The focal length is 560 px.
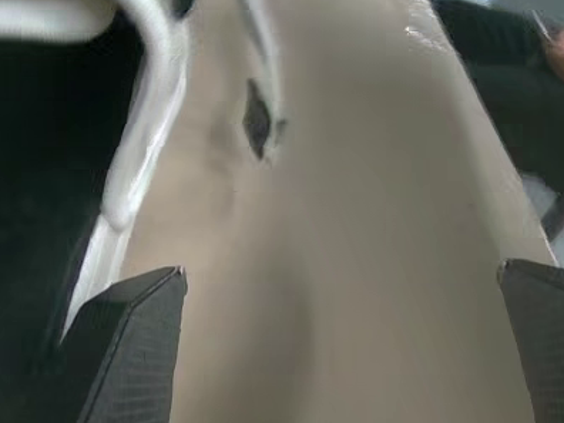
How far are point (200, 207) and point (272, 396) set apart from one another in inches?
2.52

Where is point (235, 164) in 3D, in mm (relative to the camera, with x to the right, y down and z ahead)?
(-15, -15, 188)

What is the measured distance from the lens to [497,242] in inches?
7.40

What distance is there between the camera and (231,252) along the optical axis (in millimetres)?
158

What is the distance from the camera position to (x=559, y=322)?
0.079 metres

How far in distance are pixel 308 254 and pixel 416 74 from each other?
0.456 feet

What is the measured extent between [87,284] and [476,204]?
143 mm

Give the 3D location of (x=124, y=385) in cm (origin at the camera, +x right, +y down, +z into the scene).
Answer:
(-2.0, 2.2, 6.9)

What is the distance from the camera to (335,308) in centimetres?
15.2

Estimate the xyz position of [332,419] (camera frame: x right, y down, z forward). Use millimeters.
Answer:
(12, 48, 126)

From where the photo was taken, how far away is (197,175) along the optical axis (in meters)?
0.179

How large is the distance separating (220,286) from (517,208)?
12.0cm

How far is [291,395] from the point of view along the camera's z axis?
0.129 m

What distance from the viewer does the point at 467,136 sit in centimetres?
23.6

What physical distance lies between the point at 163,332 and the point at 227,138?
0.394ft

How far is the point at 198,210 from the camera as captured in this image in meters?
0.167

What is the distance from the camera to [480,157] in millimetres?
226

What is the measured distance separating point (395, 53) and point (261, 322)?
0.184 metres
